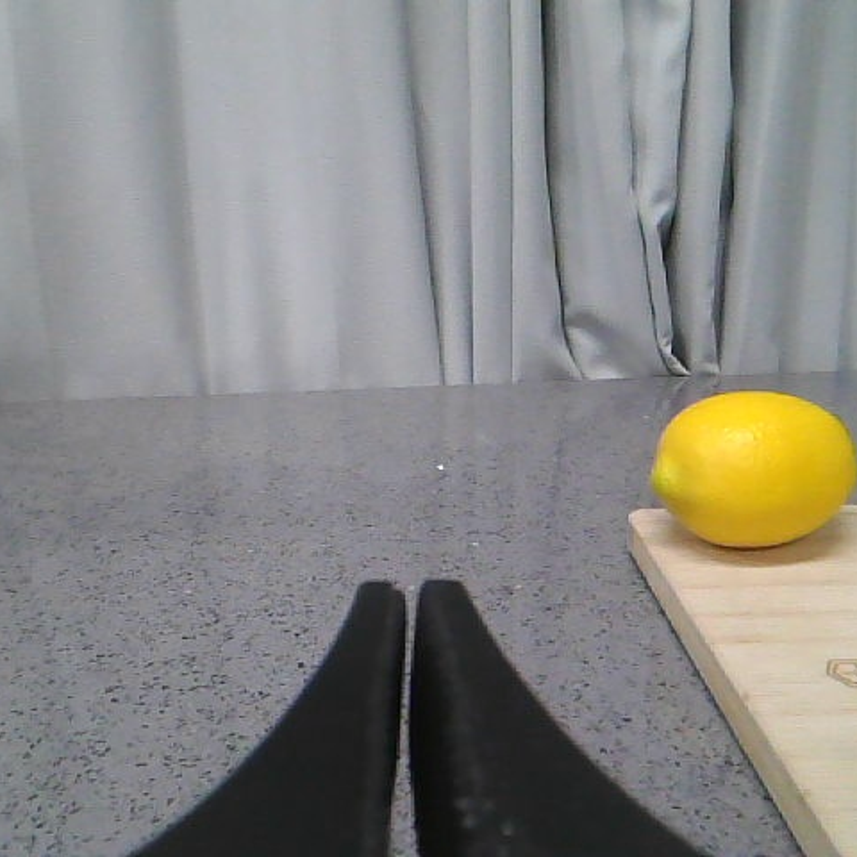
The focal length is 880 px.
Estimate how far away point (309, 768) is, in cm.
7.2
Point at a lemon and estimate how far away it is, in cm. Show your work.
Location: (757, 465)
Opposite edges: (754, 391), (754, 547)
Size in pixels = 547 - 391 = 156 px
Actual size ~ 6.4 cm
Depth = focal length * actual size / size in pixels = 880 * 6.4 / 156 = 36.1 cm
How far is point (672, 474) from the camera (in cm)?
35.6
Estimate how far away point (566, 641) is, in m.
0.34
